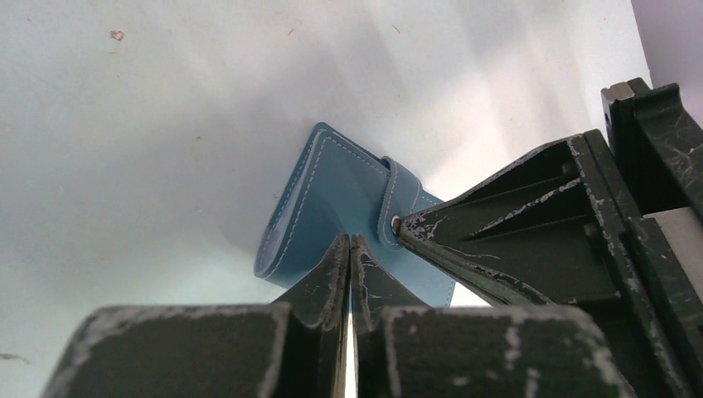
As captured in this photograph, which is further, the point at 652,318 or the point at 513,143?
the point at 513,143

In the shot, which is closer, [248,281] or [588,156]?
[588,156]

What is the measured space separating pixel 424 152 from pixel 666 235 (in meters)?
0.147

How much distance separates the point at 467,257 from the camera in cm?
13.4

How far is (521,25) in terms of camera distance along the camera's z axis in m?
0.286

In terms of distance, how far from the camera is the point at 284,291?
0.542ft

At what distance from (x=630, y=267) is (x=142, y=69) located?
17.3cm

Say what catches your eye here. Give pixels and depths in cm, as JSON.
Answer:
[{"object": "blue wallet", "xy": [340, 199], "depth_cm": 15.7}]

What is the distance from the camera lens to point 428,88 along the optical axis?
22.4cm

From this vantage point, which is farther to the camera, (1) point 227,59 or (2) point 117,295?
(1) point 227,59

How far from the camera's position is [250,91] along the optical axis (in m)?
0.161

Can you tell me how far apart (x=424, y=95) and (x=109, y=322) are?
0.214m

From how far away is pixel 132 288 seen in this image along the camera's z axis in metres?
0.133

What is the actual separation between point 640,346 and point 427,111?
16.6 centimetres

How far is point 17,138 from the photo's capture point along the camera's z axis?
117mm

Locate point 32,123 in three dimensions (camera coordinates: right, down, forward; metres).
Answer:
(-0.108, -0.026, 0.119)

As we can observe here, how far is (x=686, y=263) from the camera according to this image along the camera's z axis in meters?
0.074

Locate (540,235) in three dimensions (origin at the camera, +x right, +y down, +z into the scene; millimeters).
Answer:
(65, 12, 124)
